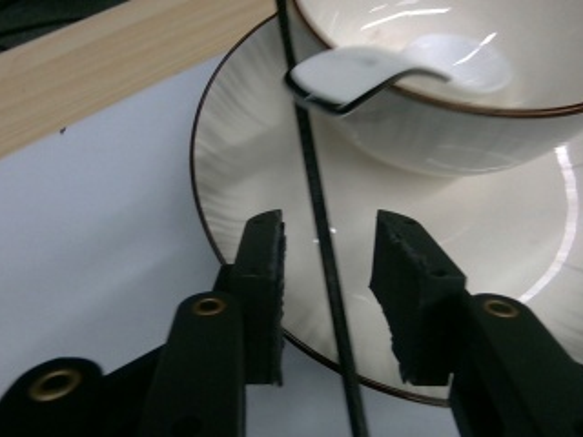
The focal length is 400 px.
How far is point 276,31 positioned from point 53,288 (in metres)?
0.142

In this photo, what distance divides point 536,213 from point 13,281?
8.43 inches

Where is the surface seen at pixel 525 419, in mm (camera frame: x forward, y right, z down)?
(48, 29, 25)

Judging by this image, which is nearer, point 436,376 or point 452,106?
point 436,376

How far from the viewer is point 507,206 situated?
163 millimetres

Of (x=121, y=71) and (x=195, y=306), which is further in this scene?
(x=121, y=71)

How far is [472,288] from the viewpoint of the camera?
0.150 meters

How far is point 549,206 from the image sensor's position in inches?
6.35

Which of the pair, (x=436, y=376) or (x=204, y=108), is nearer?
(x=436, y=376)

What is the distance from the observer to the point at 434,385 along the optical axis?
3.10 inches

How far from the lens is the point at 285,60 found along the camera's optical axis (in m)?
0.175

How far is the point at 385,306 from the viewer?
0.095m

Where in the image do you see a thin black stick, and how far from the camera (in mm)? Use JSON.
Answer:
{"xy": [323, 246], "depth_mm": 152}

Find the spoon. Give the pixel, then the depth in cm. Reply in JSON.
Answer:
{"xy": [365, 71], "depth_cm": 9.0}

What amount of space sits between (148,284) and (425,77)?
0.125m

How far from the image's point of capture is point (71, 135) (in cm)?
18.7

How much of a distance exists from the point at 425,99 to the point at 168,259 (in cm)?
11.5

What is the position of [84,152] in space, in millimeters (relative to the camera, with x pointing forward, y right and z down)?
(183, -96, -31)

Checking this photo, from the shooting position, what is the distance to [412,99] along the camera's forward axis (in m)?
0.101
